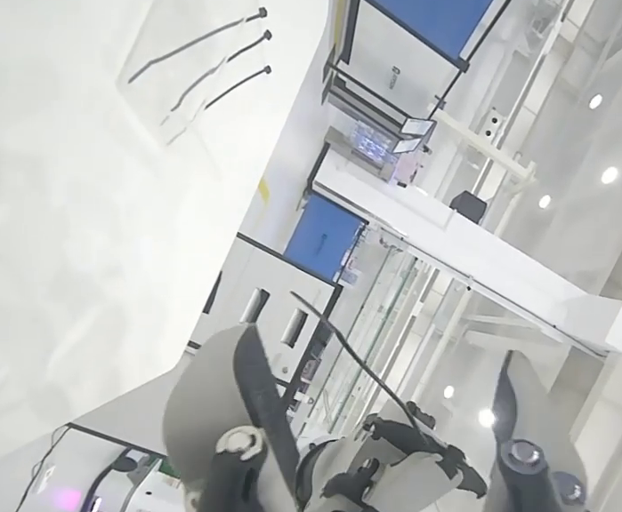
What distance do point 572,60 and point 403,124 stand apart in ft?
8.253

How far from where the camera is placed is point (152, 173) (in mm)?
385

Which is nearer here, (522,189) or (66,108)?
(66,108)

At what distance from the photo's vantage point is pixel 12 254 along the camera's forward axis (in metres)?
0.262

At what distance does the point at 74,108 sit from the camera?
269mm

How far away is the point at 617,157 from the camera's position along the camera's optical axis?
376.5 centimetres

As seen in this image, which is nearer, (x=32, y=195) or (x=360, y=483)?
(x=360, y=483)

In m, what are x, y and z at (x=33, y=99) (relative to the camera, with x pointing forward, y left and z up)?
(0.237, 0.129, 0.070)

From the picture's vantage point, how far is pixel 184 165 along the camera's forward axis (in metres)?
0.437

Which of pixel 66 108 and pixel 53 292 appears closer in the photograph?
pixel 66 108

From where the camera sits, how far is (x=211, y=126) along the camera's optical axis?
46.2cm

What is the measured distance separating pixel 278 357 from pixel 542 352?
3.536 meters

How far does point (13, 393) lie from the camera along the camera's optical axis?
0.301m

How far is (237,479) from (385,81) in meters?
3.808

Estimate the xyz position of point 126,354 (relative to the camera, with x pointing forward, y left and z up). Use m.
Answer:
(0.468, 0.200, -0.110)

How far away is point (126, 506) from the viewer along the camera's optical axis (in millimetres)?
2711

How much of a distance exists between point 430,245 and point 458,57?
140.9 centimetres
